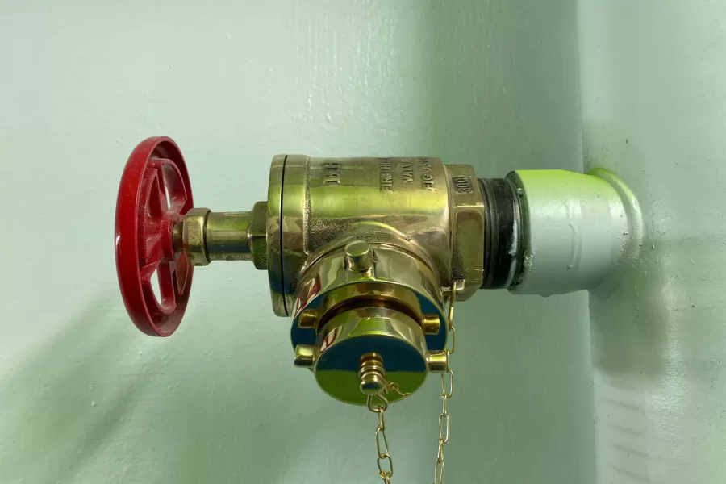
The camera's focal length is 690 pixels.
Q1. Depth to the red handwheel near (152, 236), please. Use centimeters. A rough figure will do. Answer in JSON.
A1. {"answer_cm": 44}

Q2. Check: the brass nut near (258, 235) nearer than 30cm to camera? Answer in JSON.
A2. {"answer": false}

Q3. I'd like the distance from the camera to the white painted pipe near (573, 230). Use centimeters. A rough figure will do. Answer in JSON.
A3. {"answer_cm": 46}

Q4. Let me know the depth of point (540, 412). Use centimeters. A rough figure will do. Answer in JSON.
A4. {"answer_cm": 62}

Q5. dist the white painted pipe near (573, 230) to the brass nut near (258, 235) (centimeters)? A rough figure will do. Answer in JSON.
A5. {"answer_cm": 21}

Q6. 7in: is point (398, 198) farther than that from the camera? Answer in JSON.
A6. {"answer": true}

